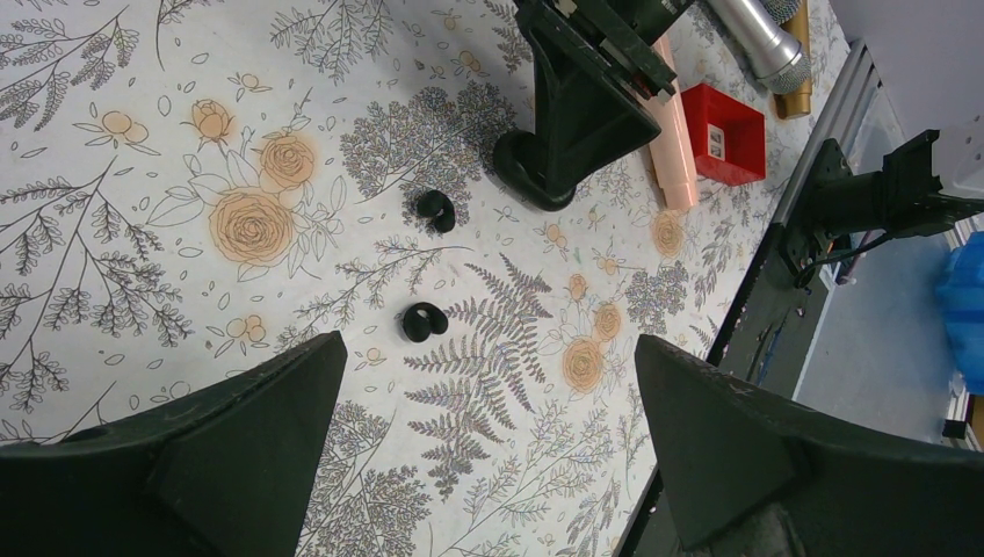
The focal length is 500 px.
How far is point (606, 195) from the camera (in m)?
0.395
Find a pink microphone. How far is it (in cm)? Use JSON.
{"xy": [671, 150], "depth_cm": 40.6}
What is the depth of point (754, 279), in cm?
50.2
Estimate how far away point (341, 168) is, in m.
0.281
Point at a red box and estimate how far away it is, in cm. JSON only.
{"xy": [711, 110], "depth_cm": 46.4}
